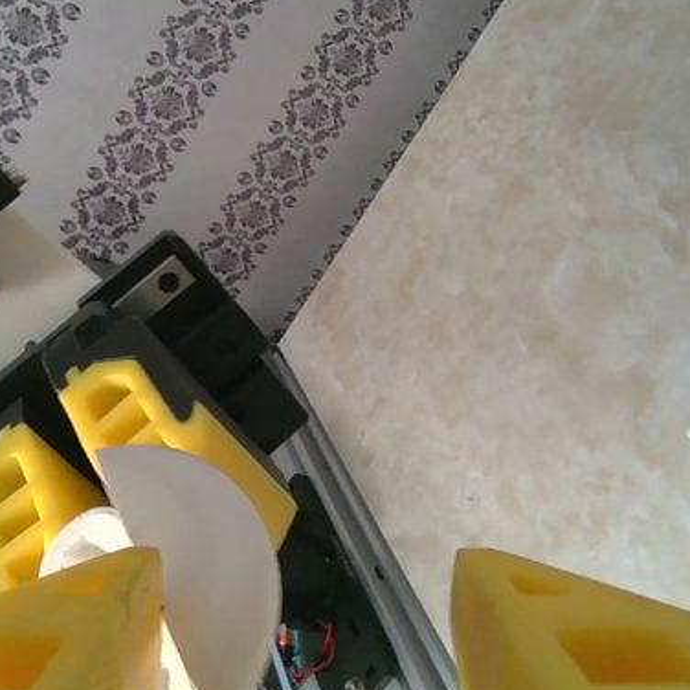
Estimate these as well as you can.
Should someone behind the camera, looking the same way, grab the lid at pixel (202, 569) with their right or left hand to avoid reaching across their body? Answer in JSON. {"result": "left"}
To slide the lid at pixel (202, 569) away from the centre of the photo, which side of it should you push on, right or left? Answer in JSON. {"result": "right"}
